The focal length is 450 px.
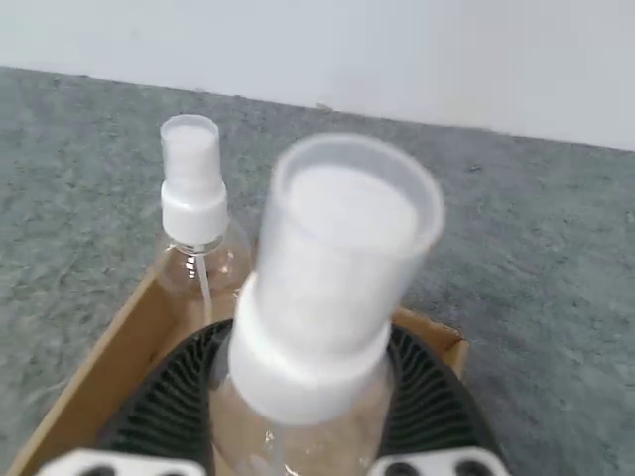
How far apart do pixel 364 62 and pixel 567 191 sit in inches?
7.63

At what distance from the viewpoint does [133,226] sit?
0.317 metres

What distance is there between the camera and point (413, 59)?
344mm

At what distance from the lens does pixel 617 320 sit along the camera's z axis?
31.0cm

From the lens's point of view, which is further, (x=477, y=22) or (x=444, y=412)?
(x=477, y=22)

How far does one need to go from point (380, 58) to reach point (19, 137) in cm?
28.8

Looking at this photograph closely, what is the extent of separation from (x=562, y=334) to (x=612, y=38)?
206mm

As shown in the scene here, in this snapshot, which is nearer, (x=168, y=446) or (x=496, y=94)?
(x=168, y=446)

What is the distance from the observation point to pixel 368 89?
372 mm

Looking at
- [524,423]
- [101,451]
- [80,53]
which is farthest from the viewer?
[80,53]

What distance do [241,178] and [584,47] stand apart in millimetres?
266

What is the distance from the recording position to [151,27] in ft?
1.140

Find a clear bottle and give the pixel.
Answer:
[319, 269]

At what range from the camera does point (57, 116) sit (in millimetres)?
365

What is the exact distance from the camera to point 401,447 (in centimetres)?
8.2

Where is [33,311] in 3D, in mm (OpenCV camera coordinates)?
(-179, 49, 288)

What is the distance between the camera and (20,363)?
10.72 inches

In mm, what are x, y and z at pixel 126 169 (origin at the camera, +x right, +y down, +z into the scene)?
(-142, -50, 342)
